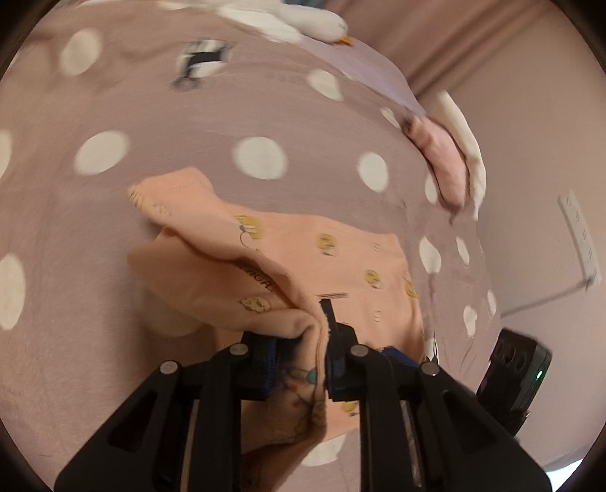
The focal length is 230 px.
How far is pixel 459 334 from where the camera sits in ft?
1.087

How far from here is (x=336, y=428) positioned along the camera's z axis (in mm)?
169

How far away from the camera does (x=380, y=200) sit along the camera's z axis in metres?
0.358

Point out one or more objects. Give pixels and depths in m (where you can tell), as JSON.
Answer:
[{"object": "mauve bed cover", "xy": [189, 113], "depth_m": 0.221}, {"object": "small peach garment", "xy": [341, 257], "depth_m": 0.253}, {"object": "wall socket", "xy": [579, 242]}]

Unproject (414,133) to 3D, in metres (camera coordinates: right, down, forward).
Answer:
(0.224, -0.230, 0.390)

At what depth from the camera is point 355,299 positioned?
0.782 ft

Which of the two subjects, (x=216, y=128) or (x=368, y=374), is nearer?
(x=368, y=374)

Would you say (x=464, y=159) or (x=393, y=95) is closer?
(x=464, y=159)

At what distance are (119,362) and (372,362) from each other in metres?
0.170

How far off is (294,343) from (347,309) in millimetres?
152

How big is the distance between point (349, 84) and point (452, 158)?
0.850 feet

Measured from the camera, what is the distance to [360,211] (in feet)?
1.045

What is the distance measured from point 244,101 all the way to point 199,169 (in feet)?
0.378

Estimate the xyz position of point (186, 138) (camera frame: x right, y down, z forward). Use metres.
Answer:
(-0.131, -0.123, 0.218)

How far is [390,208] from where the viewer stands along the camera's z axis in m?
0.363

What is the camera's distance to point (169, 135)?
20.7cm

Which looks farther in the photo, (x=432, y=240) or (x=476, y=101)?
(x=476, y=101)

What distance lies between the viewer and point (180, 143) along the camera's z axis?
213 millimetres
